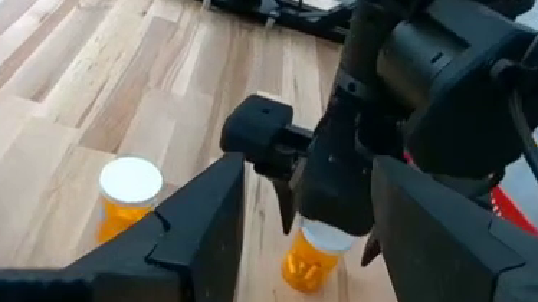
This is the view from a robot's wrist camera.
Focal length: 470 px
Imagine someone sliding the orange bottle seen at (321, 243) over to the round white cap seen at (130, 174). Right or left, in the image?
left
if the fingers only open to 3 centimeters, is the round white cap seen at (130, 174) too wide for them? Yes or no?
yes
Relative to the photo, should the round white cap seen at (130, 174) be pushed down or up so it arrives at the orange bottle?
down
